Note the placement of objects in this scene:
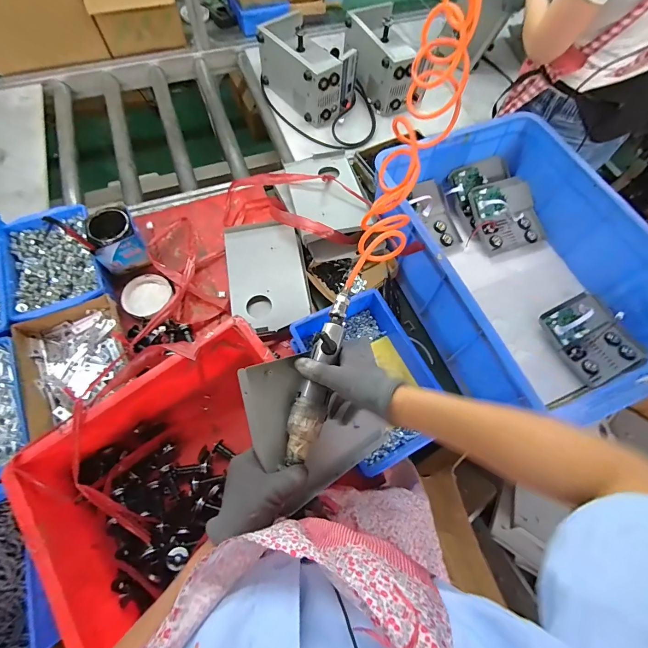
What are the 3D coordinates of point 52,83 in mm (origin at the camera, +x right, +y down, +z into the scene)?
(-862, -766, 1077)

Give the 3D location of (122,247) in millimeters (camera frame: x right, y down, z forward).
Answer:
(-422, -161, 719)

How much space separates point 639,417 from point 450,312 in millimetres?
840

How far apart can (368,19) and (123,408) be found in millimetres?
1234

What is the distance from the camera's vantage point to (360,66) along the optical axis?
104.7cm

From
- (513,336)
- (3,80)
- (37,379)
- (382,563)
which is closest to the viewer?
(382,563)

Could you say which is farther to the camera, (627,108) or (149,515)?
(627,108)

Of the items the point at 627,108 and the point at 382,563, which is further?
the point at 627,108

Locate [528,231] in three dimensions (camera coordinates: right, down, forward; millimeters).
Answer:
(494, -224, 832)

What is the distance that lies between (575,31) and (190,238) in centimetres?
95.5

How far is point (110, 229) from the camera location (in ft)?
2.360

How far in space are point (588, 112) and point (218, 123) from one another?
100.1 centimetres

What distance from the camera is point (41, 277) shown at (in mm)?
726

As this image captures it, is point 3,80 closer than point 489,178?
No

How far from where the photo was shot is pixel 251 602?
22.8cm

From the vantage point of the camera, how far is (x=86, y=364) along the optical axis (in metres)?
0.690

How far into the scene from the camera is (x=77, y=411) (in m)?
0.536

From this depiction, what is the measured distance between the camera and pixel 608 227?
0.718 meters

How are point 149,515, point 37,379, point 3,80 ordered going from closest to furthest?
point 149,515 < point 37,379 < point 3,80

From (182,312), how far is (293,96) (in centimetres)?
73.9

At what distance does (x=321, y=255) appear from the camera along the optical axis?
788 millimetres

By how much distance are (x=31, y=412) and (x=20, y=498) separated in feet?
0.609

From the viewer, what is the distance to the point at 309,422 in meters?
0.399
